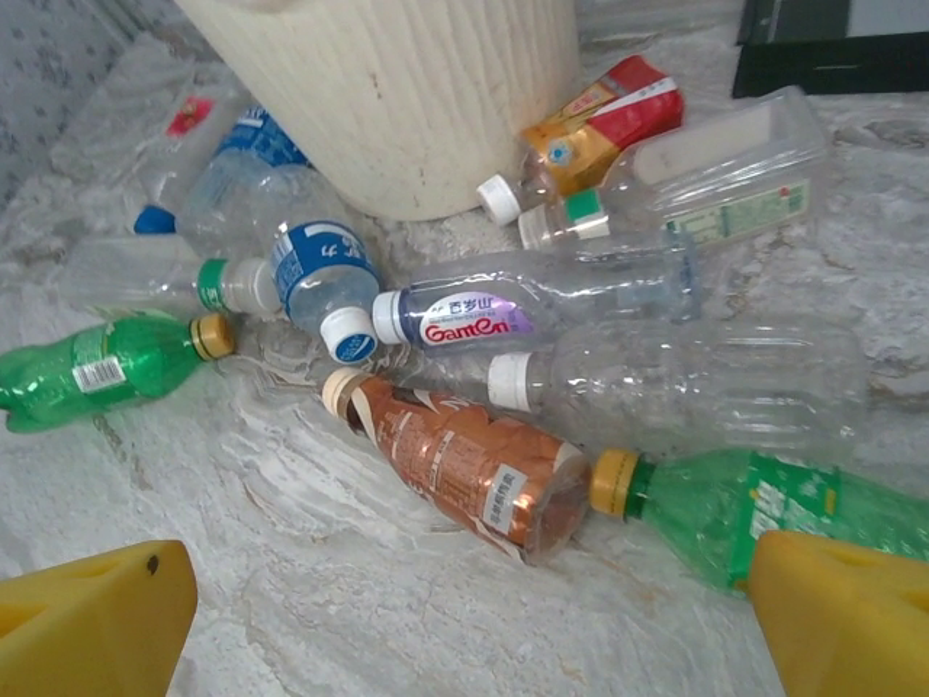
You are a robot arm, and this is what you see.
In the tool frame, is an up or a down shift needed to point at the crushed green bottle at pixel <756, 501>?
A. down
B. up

A

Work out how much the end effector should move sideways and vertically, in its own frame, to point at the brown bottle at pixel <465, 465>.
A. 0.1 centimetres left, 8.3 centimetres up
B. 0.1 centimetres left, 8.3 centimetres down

B

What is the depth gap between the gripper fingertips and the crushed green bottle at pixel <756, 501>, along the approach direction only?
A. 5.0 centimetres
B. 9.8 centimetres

B

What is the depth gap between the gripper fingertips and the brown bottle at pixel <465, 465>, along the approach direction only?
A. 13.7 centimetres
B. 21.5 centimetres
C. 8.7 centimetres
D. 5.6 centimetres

A

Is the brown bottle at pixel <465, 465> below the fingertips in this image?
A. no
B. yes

A

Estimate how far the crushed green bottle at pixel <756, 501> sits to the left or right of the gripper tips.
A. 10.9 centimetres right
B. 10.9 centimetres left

A

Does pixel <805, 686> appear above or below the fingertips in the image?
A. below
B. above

A

